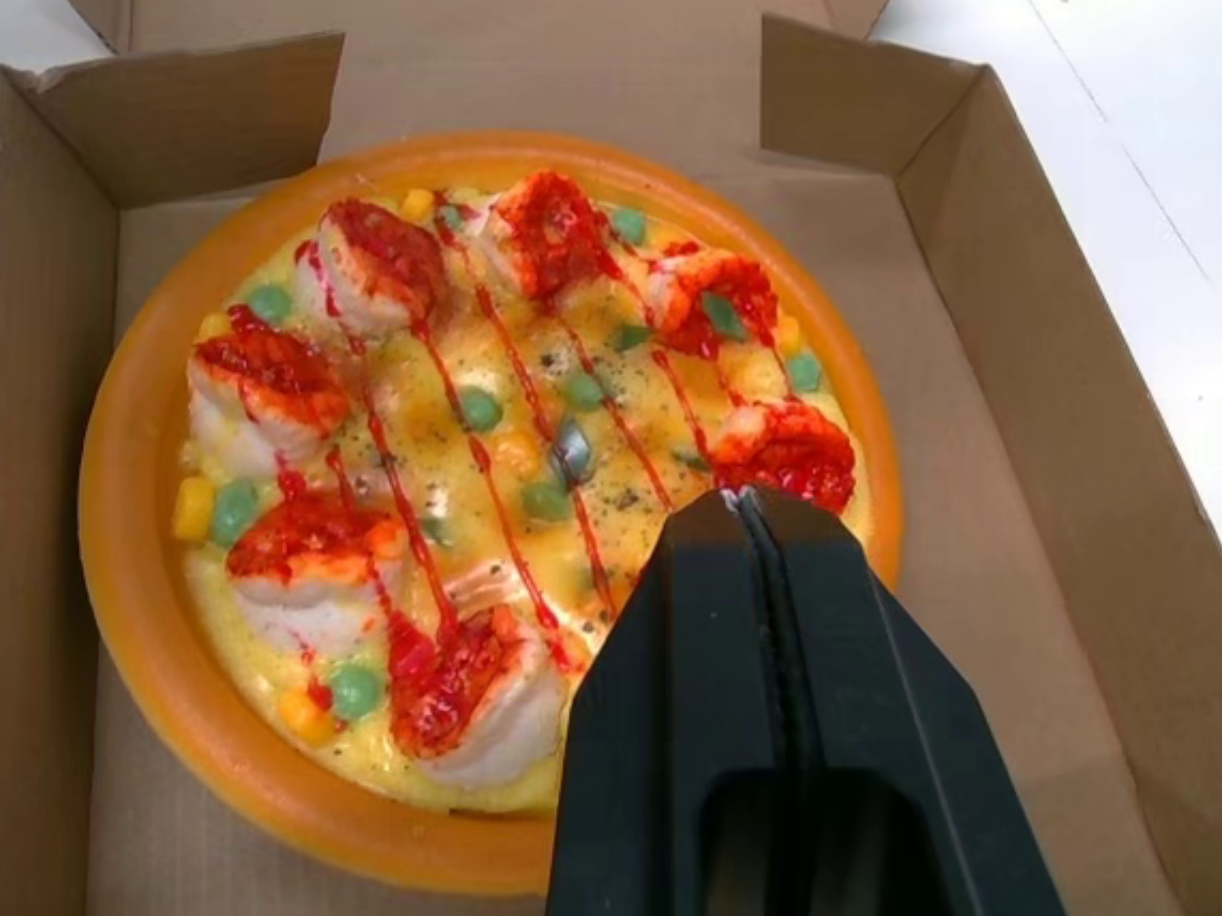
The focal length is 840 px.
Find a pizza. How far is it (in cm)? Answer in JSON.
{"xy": [467, 390], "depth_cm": 18.2}
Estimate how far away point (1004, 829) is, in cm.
5.7
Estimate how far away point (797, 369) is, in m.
0.199
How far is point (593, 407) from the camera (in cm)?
18.7
